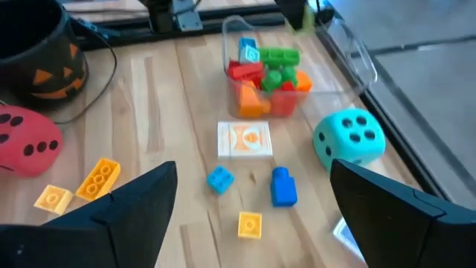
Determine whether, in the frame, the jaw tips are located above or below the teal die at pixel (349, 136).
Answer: Below
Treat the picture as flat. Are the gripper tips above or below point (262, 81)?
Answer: Below
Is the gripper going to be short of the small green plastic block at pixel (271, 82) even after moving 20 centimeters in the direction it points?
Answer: Yes
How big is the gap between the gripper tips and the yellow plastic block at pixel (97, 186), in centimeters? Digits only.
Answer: 33.5
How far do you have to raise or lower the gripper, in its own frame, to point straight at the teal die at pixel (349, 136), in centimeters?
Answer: 8.0 down
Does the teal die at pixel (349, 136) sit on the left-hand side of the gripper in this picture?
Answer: No
